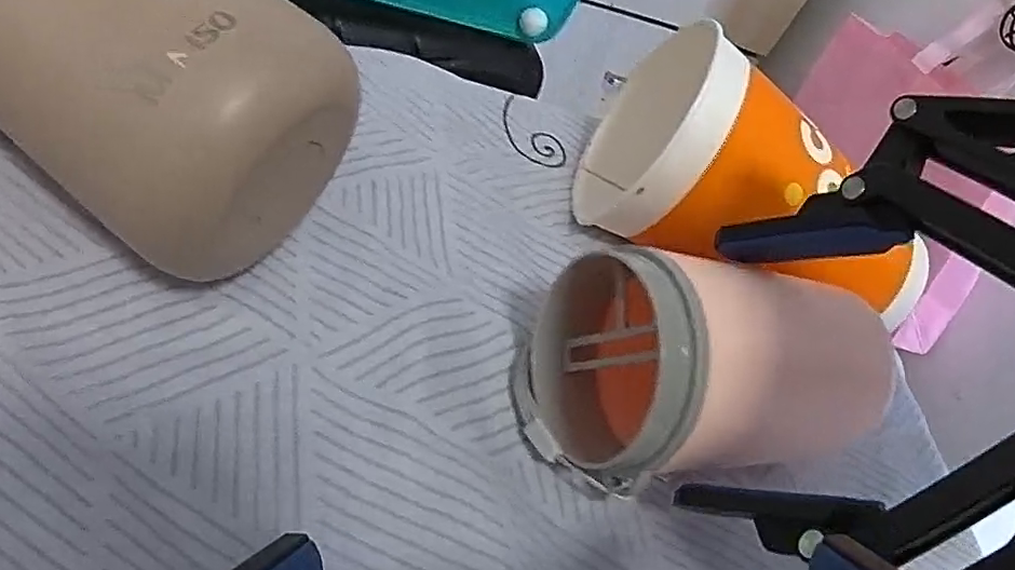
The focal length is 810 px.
### Is the width of the pink cup @ (776, 381) under 4cm?
No.

### In this photo, with respect to the pink cup @ (776, 381), does the pink bag @ (960, 68) appear left or right?
right

### If the robot picked up the pink bag @ (960, 68) and set it down at the beige tumbler, would the object move farther from the camera or closer to the camera?
closer

### Does sliding the pink bag @ (960, 68) across to the orange paper cup @ (722, 176) bring it closer to the camera or take it farther from the camera?
closer

### In the camera view, which way is the pink cup @ (776, 381) from the beige tumbler: left or right?
right

### Moving the orange paper cup @ (722, 176) toward the pink bag @ (960, 68): is that a move to the left or to the right in this view?
right

### Moving the pink cup @ (776, 381) toward the pink bag @ (960, 68): up or down, as seen in the picture?
up

### Say whether the pink bag @ (960, 68) appears up or down from the orange paper cup @ (722, 176) in the image.
up

